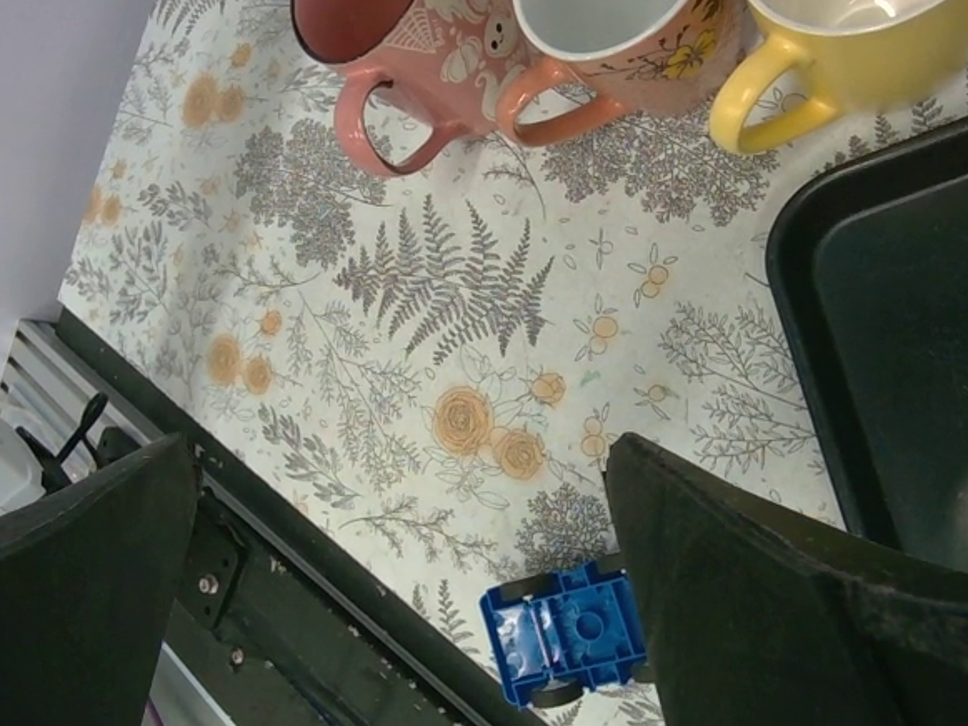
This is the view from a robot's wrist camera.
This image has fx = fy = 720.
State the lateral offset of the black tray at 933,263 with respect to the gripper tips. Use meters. 0.216 meters to the right, approximately.
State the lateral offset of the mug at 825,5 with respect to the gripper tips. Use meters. 0.187 meters to the right, approximately.
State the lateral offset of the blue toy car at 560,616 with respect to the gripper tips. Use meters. 0.076 meters to the right, approximately.
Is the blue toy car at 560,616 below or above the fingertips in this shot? In the shot, the blue toy car at 560,616 is below the fingertips.
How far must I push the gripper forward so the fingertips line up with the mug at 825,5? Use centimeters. The mug at 825,5 is 24.0 centimeters ahead.
